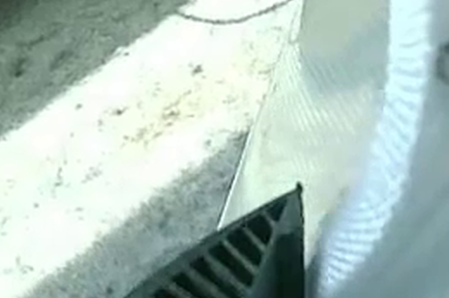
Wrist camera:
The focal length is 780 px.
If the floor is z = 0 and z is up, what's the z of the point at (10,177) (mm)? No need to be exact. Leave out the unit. 0
